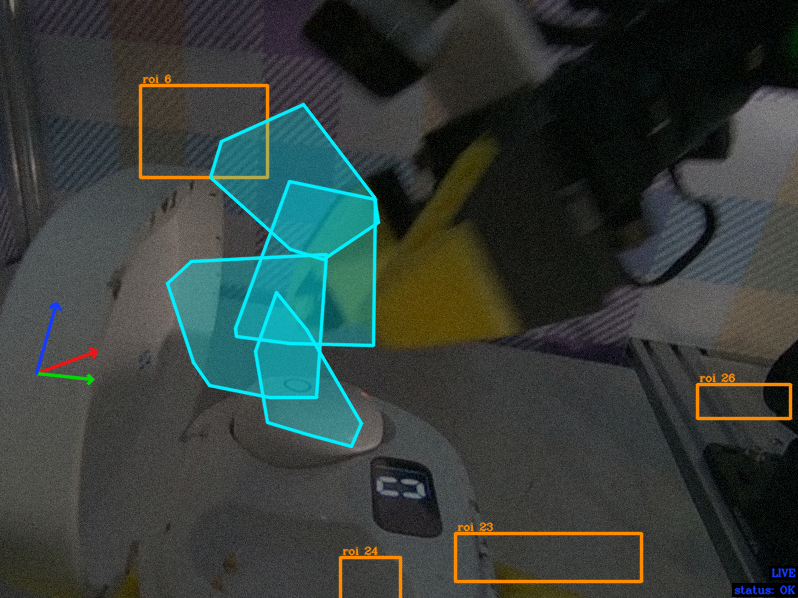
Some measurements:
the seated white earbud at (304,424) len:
0.02 meters
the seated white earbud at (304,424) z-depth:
0.08 meters
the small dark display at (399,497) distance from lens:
0.08 meters
